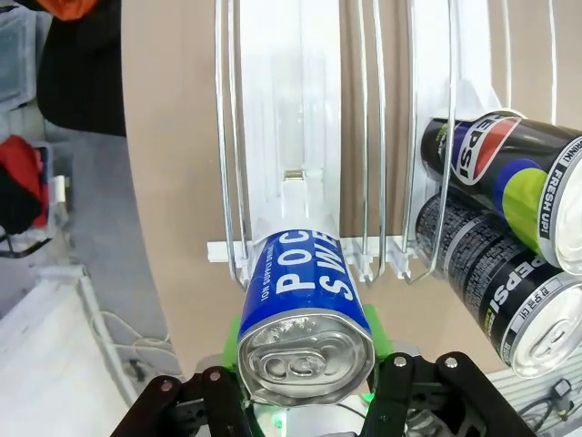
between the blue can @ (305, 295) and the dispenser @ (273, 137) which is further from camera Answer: The dispenser
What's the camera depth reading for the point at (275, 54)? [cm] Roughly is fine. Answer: 19 cm
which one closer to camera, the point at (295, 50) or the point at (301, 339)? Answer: The point at (301, 339)
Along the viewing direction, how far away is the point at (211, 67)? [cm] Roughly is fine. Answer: 20 cm
